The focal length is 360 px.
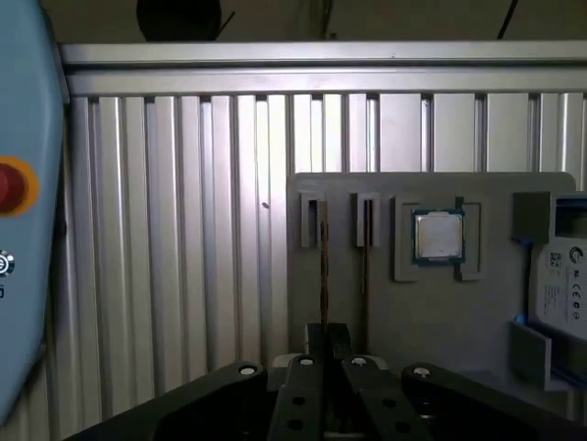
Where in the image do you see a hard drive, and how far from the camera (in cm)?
(561, 284), 22.5 cm

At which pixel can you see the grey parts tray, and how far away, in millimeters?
(477, 322), 261 millimeters

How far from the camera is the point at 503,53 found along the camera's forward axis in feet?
0.84

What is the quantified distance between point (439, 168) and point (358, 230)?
80mm

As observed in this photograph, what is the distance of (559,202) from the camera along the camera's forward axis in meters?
0.22

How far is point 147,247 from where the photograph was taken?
10.26 inches

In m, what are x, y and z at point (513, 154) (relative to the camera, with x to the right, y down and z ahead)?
(0.159, -0.050, 0.261)

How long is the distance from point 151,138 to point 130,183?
0.04m

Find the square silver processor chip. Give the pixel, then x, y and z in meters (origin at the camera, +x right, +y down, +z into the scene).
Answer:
(437, 236), at (0.098, 0.008, 0.245)

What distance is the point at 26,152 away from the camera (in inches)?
8.79

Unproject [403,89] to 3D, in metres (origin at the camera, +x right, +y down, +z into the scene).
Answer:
(0.078, -0.097, 0.259)

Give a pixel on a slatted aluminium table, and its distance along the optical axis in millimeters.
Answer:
[183,231], 262 millimeters

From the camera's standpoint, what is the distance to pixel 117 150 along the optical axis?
0.26m

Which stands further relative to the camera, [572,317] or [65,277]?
[65,277]

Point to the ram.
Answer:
(324, 265)

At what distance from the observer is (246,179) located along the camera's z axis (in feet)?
0.85

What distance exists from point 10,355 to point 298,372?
0.736 feet

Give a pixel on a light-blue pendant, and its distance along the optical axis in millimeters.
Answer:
(23,138), 223 millimeters

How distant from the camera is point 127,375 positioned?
0.27 m

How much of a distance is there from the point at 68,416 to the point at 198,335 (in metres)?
0.12

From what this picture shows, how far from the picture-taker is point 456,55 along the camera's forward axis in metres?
0.26
